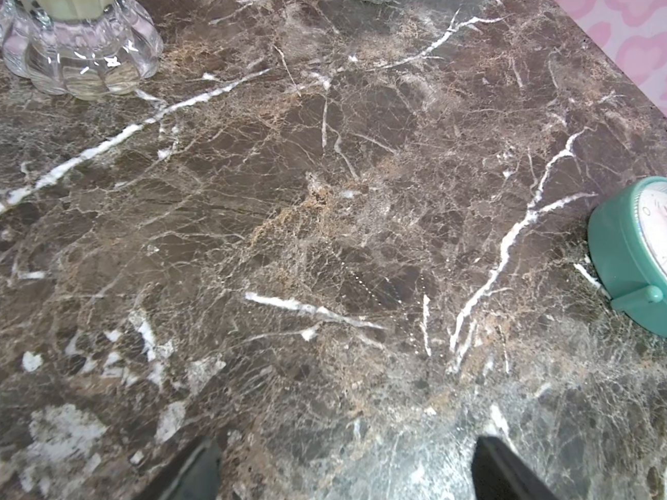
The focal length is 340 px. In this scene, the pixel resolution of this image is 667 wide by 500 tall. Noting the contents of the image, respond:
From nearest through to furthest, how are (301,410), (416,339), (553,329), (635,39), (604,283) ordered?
(301,410), (416,339), (553,329), (604,283), (635,39)

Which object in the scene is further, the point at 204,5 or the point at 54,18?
the point at 204,5

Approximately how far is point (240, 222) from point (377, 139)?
0.13 metres

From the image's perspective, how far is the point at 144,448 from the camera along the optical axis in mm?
161

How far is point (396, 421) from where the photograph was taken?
0.629 feet

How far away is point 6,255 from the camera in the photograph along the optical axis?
7.09 inches

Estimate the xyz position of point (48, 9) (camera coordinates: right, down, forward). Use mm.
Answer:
(-155, -123, 197)

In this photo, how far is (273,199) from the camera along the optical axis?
0.756 feet

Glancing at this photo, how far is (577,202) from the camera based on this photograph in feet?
1.00

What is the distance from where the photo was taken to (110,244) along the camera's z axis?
0.19 metres

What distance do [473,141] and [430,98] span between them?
2.11 inches

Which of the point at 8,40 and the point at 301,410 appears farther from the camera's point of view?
the point at 8,40

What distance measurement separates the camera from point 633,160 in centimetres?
35.6

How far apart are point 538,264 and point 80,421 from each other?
0.30m

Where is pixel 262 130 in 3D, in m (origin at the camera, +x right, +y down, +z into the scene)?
(-0.051, -0.080, 0.250)

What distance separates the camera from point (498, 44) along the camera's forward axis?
37.5cm

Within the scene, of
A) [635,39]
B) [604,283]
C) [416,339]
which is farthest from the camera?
[635,39]

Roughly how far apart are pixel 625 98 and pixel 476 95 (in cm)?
22.7

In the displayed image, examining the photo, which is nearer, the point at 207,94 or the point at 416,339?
the point at 416,339

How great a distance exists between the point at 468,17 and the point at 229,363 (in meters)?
0.41

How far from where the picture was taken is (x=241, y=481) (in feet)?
0.54

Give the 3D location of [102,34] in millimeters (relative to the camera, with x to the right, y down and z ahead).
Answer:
(-142, -124, 220)

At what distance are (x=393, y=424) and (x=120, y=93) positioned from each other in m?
0.26
